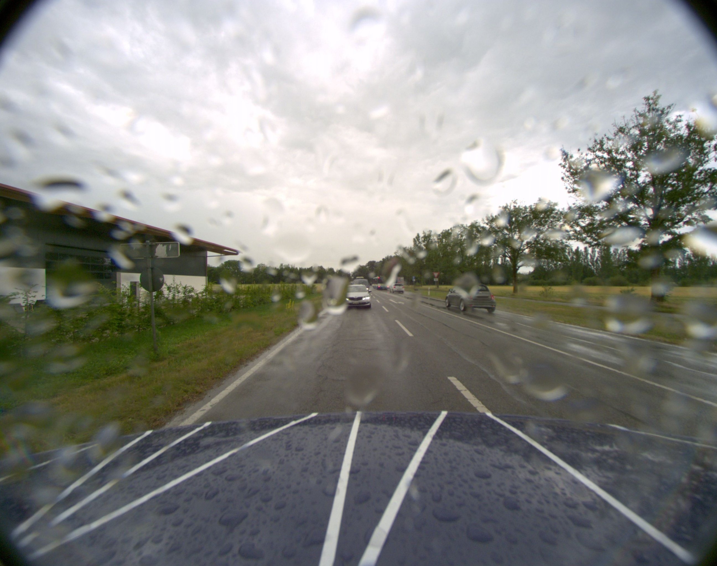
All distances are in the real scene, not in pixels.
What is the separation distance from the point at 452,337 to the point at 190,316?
11.0 m

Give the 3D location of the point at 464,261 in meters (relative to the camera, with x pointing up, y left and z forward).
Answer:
(3.90, -16.59, 40.01)

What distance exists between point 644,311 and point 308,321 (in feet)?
63.3

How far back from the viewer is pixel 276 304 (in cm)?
2133

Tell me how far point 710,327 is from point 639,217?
9.77 m

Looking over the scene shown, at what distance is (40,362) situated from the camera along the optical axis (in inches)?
233

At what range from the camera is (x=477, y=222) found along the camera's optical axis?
29836mm

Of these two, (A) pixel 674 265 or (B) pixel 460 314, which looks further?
(A) pixel 674 265

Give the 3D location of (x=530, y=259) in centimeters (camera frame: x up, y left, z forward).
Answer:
(297, -1942, 2873)

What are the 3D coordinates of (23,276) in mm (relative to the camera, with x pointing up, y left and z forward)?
(684, 23838, 17833)

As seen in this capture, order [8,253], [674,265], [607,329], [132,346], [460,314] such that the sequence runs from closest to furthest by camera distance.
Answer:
[132,346] → [607,329] → [460,314] → [674,265] → [8,253]

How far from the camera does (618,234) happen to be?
1851 centimetres

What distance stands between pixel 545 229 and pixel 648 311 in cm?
1542

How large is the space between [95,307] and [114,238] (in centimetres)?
2432

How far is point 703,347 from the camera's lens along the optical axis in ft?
22.4

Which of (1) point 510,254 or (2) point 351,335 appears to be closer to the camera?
(2) point 351,335

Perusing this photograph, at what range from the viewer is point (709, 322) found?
430 inches

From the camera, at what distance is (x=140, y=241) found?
2746cm

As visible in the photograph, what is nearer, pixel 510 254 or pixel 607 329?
pixel 607 329

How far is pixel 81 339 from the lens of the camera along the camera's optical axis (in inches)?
266

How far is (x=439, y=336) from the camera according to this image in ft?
24.3

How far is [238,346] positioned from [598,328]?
1266 cm

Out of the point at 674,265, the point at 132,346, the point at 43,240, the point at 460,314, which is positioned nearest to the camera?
the point at 132,346
